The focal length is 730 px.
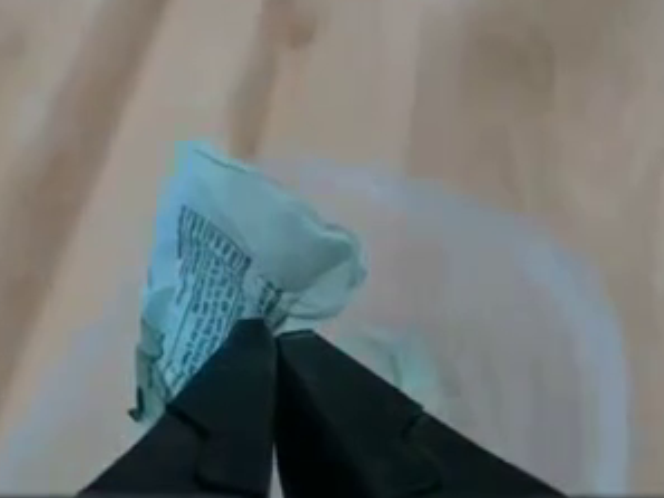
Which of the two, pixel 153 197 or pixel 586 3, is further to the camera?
pixel 586 3

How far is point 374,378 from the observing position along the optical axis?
8.5 centimetres

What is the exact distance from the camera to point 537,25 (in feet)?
0.899

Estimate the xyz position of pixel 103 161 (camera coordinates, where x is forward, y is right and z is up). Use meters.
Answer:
(0.218, -0.071, 0.027)

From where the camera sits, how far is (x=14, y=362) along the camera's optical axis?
0.577 ft

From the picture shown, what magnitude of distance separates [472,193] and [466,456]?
0.162 m

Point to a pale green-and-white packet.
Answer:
(226, 255)

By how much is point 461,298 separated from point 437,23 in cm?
11.6

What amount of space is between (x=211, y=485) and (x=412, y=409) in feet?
0.087

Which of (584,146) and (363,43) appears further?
(363,43)

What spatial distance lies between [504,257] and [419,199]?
0.029 meters

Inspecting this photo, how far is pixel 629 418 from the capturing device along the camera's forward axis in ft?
0.616

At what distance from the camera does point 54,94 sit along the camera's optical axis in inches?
9.15

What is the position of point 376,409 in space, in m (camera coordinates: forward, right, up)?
(0.078, 0.004, -0.017)

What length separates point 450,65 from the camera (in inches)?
10.14

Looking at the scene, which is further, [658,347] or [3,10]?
[3,10]

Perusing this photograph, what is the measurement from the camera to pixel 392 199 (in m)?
0.220

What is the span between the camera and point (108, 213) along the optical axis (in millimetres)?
206
